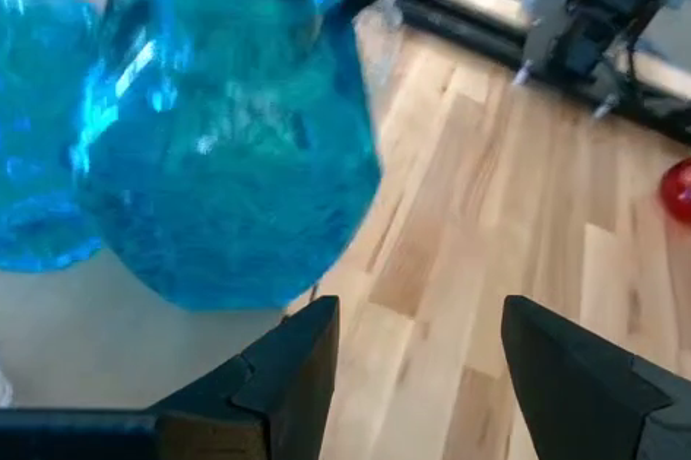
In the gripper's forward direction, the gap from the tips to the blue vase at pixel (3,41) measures 2.6 centimetres.
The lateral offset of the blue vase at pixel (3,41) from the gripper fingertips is 10.3 centimetres left.
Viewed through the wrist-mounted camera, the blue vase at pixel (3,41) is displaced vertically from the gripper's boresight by 6.1 centimetres up.
